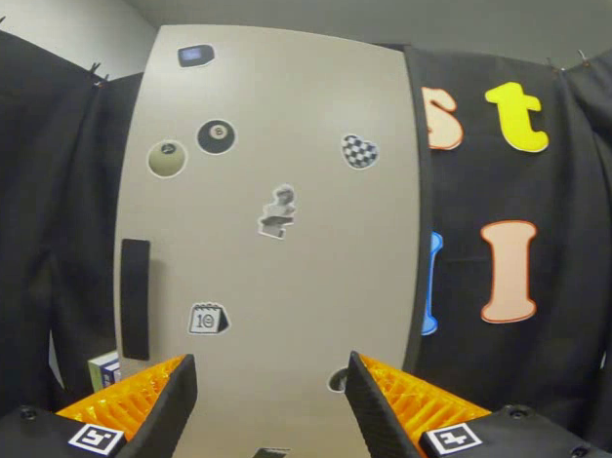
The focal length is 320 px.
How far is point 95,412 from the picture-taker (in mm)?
72

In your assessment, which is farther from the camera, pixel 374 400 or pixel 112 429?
pixel 374 400

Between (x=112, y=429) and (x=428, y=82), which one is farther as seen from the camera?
(x=428, y=82)

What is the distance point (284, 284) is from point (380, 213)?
0.515 ft

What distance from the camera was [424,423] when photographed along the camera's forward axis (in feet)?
0.27

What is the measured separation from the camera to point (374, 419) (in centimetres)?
9.9

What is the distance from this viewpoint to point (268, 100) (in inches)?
15.35

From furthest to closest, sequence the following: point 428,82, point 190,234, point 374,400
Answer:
point 428,82 > point 190,234 > point 374,400

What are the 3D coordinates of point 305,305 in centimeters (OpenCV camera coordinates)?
(0.0, 10.4, 36.9)

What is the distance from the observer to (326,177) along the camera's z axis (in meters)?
0.39

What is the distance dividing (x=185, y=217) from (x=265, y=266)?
0.374ft

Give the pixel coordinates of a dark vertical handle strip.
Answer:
(135, 299)

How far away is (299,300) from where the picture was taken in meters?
0.37

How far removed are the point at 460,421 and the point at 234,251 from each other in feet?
1.03

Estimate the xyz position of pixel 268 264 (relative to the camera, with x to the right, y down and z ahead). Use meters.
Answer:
(-0.043, 0.047, 0.366)

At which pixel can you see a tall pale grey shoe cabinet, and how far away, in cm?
(270,260), 36.7 cm

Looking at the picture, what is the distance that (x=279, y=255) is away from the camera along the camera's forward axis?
370 millimetres

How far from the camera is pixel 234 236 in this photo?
36.2cm

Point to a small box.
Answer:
(107, 372)

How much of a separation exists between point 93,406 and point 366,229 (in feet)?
1.18
